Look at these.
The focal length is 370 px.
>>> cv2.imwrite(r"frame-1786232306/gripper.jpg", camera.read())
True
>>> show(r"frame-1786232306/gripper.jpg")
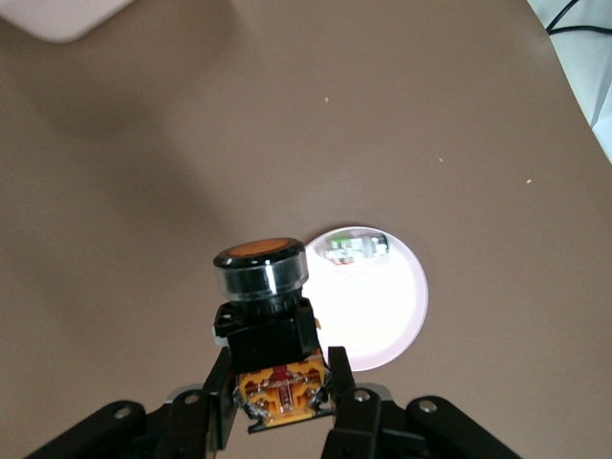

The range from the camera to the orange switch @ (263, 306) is 14 centimeters.
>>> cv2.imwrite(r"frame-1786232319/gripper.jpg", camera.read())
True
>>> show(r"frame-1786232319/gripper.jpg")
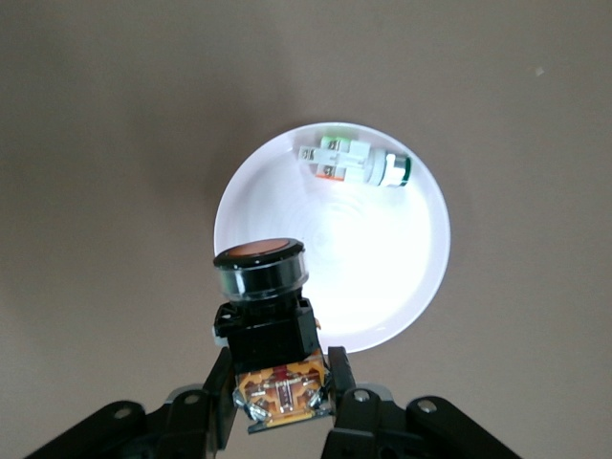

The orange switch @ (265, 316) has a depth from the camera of 14 centimeters.
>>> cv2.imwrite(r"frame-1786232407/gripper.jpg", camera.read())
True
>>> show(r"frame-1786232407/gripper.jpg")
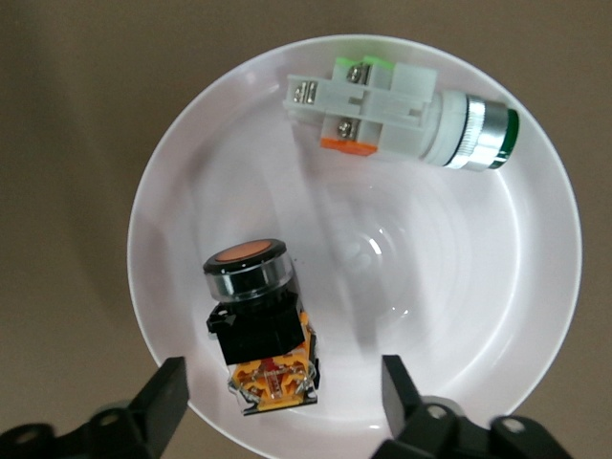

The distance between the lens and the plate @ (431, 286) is 17 centimeters.
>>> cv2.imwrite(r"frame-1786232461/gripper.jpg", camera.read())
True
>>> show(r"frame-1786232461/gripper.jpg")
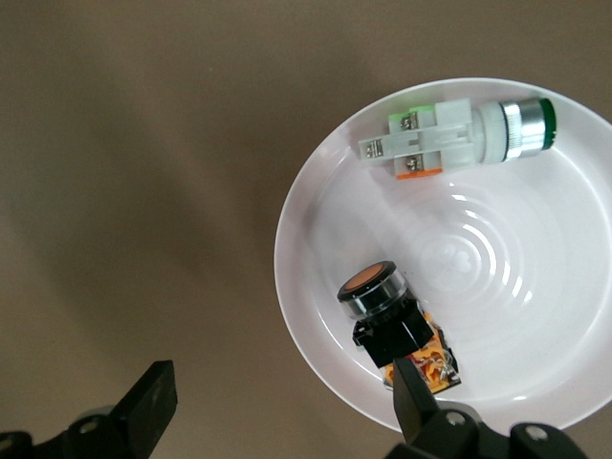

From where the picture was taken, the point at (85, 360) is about 27 centimeters away.
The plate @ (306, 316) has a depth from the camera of 21 centimeters.
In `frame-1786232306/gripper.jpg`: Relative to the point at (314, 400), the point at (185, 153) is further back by 31 centimeters.
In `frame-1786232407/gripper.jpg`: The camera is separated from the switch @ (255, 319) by 15 centimeters.
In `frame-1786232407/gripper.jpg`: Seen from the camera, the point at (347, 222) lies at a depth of 17 centimeters.
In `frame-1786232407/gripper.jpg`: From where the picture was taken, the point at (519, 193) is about 15 centimeters away.
